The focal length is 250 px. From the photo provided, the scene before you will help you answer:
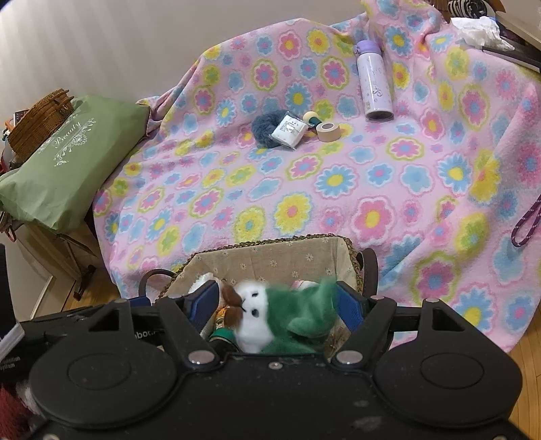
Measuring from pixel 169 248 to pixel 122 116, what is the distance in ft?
1.54

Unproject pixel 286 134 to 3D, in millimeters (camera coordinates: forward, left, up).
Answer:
(481, -19, 179)

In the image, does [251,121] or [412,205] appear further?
[251,121]

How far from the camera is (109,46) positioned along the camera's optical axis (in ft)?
1.68

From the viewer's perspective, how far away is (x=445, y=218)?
10.39 inches

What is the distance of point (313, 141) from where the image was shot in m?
0.50

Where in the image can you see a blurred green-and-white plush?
(287, 314)

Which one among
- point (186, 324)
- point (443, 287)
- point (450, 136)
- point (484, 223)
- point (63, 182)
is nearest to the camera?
point (186, 324)

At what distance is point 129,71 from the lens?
0.59m

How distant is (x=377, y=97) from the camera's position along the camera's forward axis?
0.44 metres

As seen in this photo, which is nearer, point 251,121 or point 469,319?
point 469,319

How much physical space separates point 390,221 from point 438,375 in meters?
0.27

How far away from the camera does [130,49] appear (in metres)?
0.54

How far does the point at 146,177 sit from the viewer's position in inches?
22.90

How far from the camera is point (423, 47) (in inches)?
13.62

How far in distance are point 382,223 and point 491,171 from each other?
0.495ft

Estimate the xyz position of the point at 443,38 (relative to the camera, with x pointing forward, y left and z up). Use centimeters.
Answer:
(28.0, -29.3, 33.0)

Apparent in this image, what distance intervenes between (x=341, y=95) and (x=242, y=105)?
0.24 meters
